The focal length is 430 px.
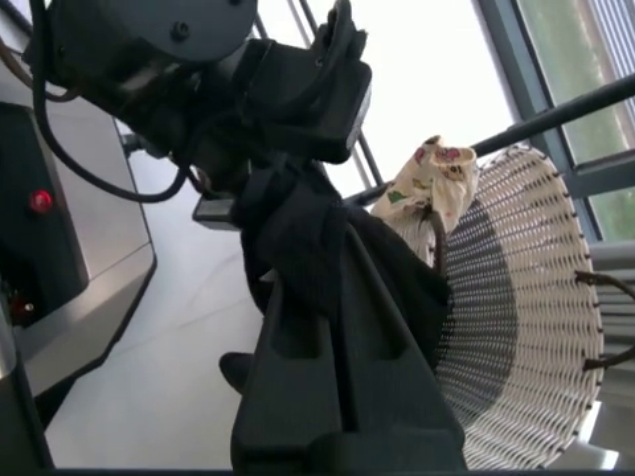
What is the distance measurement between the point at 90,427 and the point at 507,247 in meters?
0.839

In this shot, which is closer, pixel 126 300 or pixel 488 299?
pixel 126 300

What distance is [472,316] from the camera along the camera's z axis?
35.45 inches

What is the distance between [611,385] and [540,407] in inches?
26.73

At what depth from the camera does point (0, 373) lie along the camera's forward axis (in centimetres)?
30.3

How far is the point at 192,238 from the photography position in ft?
2.892

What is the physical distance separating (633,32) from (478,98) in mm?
393

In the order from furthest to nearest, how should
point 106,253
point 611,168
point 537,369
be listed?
1. point 611,168
2. point 537,369
3. point 106,253

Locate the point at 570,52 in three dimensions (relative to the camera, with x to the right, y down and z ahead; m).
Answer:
(0.744, -0.547, 1.310)

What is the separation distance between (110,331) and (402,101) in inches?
37.88

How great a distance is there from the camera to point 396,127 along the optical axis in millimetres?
1179

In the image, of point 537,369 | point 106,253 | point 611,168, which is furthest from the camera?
point 611,168

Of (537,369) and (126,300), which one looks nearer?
(126,300)

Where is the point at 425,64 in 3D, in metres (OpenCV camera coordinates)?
(0.310, -0.501, 1.257)

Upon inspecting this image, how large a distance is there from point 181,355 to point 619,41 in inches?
54.40

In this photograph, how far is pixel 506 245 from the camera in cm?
83.1

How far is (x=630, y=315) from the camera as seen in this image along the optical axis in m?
1.119

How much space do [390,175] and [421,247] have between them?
1.989ft

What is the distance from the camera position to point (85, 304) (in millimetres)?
543

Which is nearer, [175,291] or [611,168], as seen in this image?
[175,291]

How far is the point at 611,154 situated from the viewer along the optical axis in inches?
51.98

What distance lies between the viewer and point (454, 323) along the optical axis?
3.020 feet

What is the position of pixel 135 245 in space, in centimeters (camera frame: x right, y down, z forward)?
(-25.4, 1.0, 58.4)
